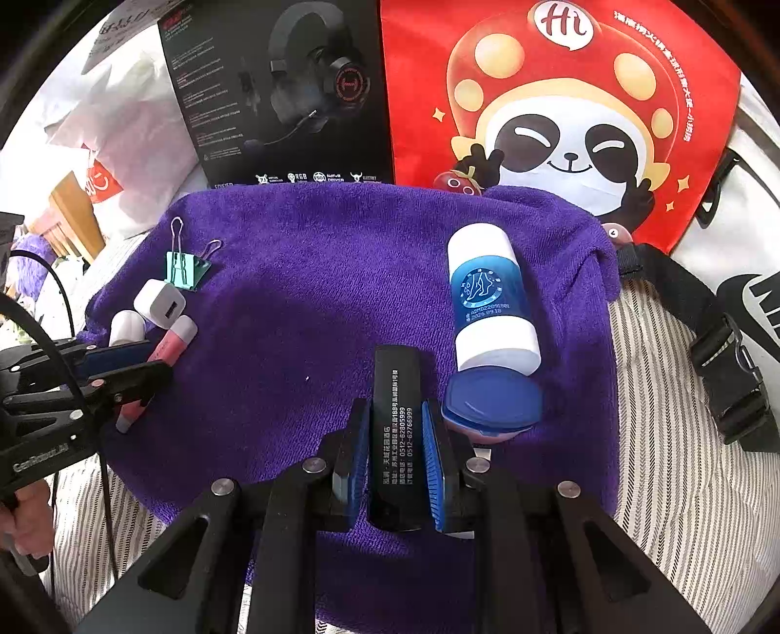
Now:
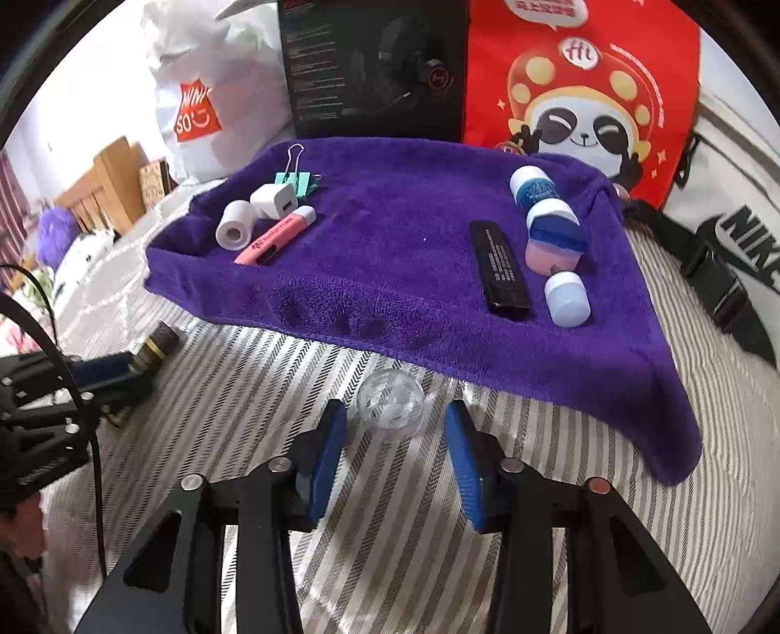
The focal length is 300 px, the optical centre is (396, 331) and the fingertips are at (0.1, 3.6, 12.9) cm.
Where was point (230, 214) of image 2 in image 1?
[117, 331]
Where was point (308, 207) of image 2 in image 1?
[187, 319]
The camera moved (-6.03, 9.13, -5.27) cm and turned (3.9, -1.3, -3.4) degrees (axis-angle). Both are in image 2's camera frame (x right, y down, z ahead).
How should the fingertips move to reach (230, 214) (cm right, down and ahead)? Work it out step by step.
Same point in image 1: (117, 331)
Lens distortion: too large to triangulate
Depth ≈ 18.8 cm
Right of the camera ≈ -12.4 cm
Down from the camera ≈ -8.8 cm
From the fingertips = (right, down, depth) - fingertips = (-12.4, -8.8, 18.8) - (0.1, 3.6, 12.9) = (-12.5, -12.4, 5.9) cm
Would closing now pinch that exact spot? no
